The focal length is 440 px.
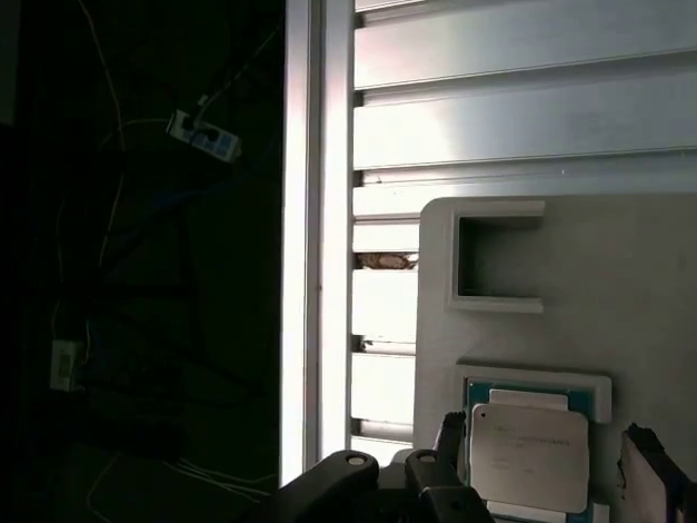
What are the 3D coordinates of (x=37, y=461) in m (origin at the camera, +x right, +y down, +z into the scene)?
(-0.878, 0.563, 1.216)

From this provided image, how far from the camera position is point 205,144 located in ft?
3.48

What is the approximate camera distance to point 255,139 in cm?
101.3

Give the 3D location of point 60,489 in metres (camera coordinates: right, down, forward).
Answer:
(-0.790, 0.624, 1.182)

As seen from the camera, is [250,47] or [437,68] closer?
[437,68]

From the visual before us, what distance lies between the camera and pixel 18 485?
1.23 metres

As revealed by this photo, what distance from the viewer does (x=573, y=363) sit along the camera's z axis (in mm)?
156

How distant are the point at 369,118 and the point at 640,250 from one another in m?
0.12

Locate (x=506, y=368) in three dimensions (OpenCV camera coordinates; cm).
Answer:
(5.7, 3.9, 15.8)

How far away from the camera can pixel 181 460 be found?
1.04 m

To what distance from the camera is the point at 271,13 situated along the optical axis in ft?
3.35

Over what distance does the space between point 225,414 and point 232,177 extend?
1.802 ft

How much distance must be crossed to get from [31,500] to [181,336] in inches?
27.87

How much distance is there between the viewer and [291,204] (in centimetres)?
19.6

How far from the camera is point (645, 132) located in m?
0.16

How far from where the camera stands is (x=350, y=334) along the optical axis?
0.625ft

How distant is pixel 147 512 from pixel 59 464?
325 mm

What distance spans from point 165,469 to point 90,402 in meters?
0.30

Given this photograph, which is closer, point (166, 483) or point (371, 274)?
point (371, 274)

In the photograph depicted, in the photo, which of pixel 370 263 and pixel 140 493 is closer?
pixel 370 263

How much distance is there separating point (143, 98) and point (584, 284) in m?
1.24

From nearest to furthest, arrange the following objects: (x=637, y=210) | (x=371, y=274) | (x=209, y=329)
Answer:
(x=637, y=210), (x=371, y=274), (x=209, y=329)

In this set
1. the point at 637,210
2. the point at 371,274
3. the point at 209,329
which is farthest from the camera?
the point at 209,329
